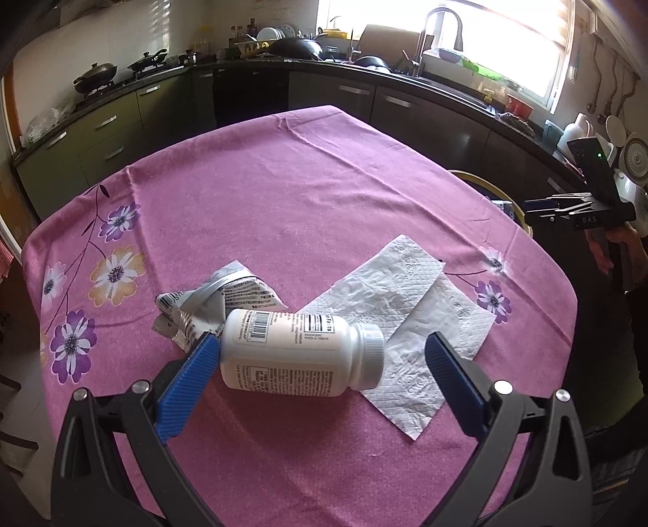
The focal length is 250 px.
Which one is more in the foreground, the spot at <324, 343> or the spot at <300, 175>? Going with the spot at <324, 343>.
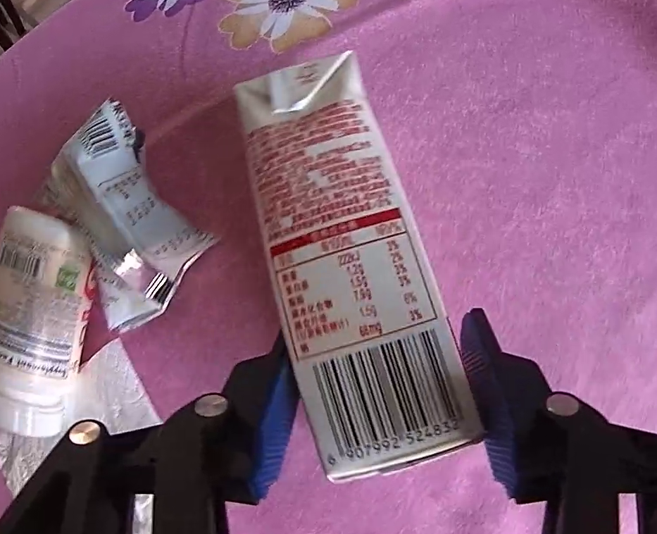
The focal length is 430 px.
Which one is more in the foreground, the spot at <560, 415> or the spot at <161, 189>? Going with the spot at <560, 415>.
